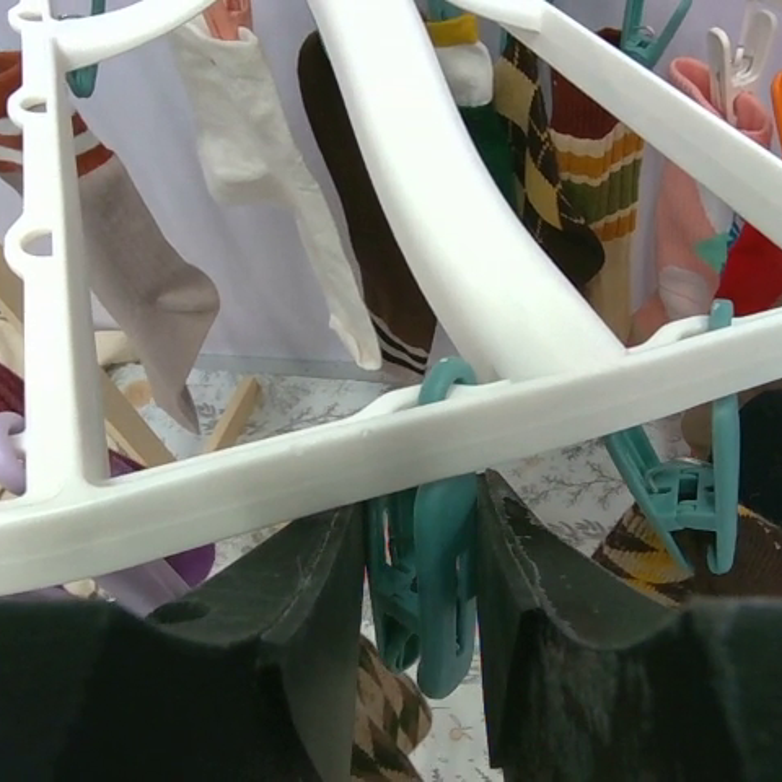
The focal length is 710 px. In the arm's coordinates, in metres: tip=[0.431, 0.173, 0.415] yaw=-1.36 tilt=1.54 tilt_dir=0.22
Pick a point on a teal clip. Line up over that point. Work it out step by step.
Teal clip: pixel (443, 595)
Spot straight below the gripper: (421, 485)
Gap right in the picture ≈ 0.005 m
Gap up in the picture ≈ -0.028 m
Picture right, in the arm's axes = (cos(yaw), sin(yaw)) = (cos(-1.36), sin(-1.36)) = (0.209, -0.978)
Picture up, in the arm's axes = (-sin(yaw), cos(yaw)) = (0.978, 0.209)
Move = gap right × picture right + gap up × picture up = 0.005 × (0.209, -0.978) + (-0.028) × (0.978, 0.209) = (-0.026, -0.011) m
New position = tip + move = (0.431, 0.173) + (-0.026, -0.011) = (0.405, 0.162) m
Length of the move = √((-0.026)² + (-0.011)²) = 0.028 m
Lined up to begin with (within 0.02 m)? 0.028 ≥ 0.02, so no
